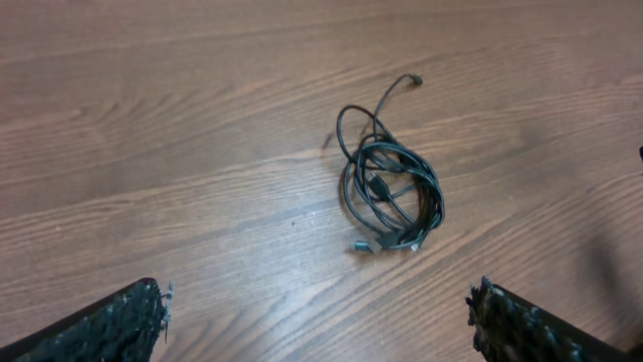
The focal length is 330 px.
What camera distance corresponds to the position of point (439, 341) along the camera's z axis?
36.8 cm

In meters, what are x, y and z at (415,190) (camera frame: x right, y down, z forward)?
(0.124, 0.012, 0.436)

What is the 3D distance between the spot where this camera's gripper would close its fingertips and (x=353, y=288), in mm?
293

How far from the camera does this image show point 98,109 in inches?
15.55

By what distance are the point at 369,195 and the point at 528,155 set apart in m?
0.293

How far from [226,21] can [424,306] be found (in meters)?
0.477

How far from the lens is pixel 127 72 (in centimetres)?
42.1

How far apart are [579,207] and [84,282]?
641 mm

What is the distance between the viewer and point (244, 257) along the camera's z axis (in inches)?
14.25

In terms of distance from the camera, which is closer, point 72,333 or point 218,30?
point 72,333

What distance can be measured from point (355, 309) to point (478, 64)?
454 mm

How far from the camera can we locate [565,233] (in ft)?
1.498

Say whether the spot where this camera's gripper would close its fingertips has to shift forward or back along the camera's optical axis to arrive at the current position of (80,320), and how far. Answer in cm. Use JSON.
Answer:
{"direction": "back", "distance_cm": 2.8}

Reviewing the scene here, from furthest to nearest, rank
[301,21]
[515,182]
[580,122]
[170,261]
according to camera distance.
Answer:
1. [580,122]
2. [301,21]
3. [515,182]
4. [170,261]

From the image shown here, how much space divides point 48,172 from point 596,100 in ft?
2.739

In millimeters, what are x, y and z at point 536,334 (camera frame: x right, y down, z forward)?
(46, 33, 70)

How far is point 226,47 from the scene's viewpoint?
467mm

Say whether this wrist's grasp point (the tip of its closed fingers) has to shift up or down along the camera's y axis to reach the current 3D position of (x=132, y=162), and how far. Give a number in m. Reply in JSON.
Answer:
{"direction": "up", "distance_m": 0.056}

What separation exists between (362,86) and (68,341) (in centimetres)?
47.1

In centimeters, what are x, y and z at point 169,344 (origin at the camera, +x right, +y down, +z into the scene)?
(-15.0, 16.0, 31.8)

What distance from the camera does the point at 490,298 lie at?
0.089m

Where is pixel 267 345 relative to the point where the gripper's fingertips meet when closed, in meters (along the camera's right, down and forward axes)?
(-0.055, 0.134, 0.238)

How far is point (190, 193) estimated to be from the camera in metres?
0.377

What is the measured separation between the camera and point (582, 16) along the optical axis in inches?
26.46

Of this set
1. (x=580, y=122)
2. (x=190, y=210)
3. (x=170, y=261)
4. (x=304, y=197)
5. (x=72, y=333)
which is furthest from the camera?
(x=580, y=122)

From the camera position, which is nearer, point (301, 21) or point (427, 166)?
point (427, 166)

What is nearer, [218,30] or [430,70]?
[218,30]
